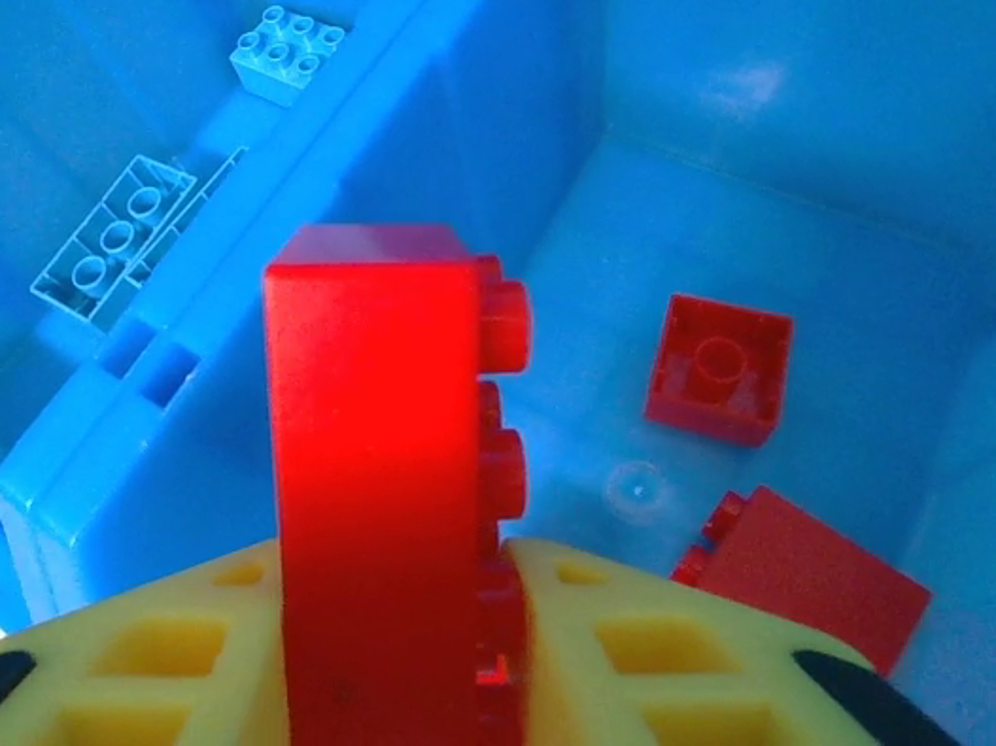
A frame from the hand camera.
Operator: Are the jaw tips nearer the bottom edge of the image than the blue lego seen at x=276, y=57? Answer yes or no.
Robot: Yes.
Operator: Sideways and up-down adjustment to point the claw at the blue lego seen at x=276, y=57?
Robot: For a straight-on approach to the blue lego seen at x=276, y=57, shift the end effector 0.050 m left and 0.029 m up.
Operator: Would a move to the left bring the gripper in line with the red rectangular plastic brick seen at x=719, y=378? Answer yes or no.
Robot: no
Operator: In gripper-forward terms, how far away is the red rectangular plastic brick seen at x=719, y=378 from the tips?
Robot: To be level with the red rectangular plastic brick seen at x=719, y=378, the gripper must still advance 0.106 m.
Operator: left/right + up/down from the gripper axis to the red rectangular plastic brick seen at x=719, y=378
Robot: In the gripper frame, pointing the fingers straight at the red rectangular plastic brick seen at x=719, y=378 calls for a shift of 0.087 m right and 0.037 m down.
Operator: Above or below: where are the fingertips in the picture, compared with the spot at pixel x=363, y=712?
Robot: In the picture, the fingertips are above the spot at pixel x=363, y=712.
